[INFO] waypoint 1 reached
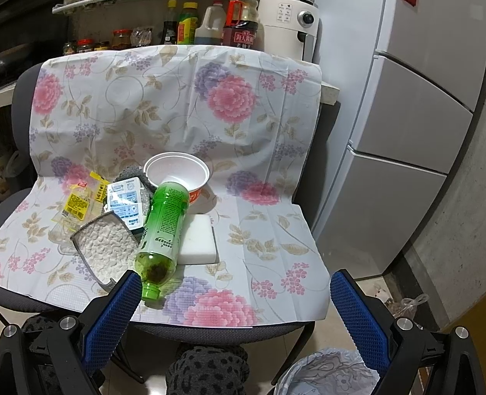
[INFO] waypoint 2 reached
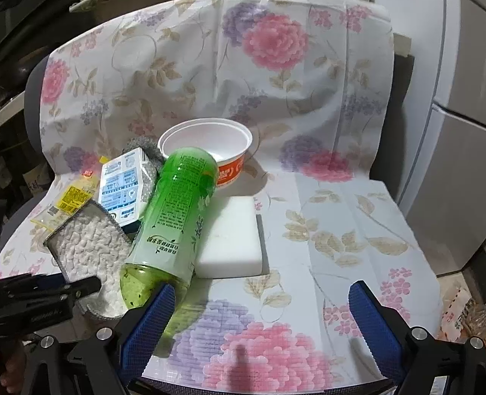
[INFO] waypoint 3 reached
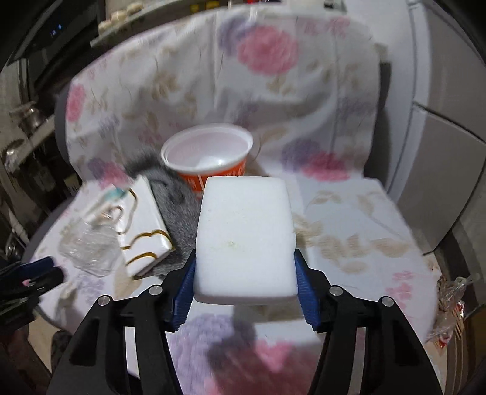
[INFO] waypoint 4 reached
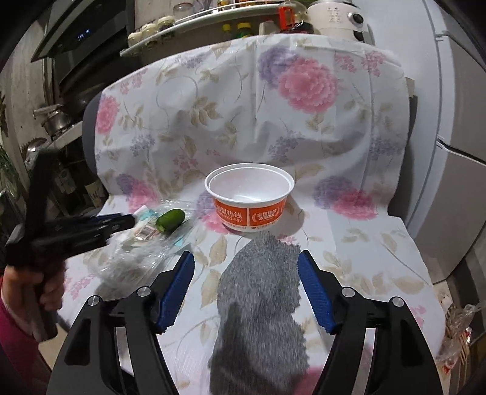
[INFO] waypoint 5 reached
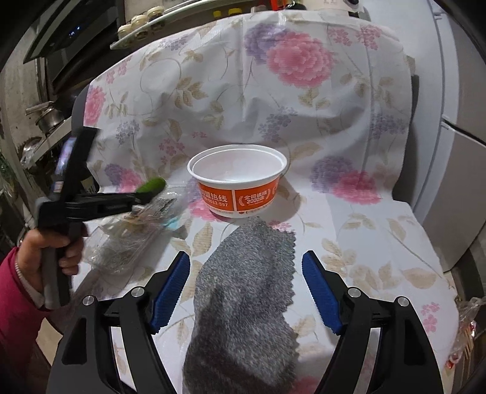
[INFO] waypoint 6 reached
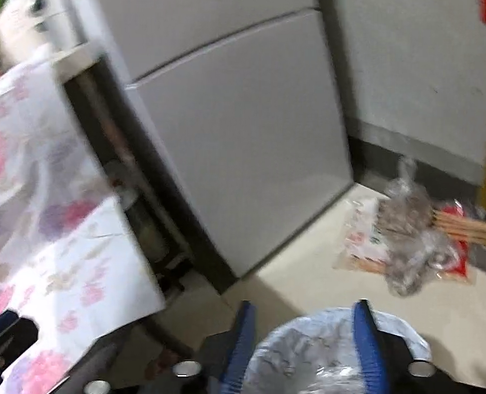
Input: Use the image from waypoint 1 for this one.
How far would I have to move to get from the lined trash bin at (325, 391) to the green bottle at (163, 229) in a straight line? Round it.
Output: 0.62 m
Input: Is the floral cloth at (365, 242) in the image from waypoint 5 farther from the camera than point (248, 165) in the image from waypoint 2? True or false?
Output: false
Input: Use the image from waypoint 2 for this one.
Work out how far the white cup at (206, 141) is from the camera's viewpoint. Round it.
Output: 0.40 m
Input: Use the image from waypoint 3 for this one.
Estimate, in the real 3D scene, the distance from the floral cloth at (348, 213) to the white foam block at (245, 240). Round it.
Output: 0.19 m
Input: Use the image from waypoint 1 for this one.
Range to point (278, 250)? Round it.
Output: 0.45 m
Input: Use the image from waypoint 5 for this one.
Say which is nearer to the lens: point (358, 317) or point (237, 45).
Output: point (358, 317)
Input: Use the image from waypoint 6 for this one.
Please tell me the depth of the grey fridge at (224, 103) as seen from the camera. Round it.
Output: 0.64 m
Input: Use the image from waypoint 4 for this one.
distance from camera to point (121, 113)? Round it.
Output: 0.34 m
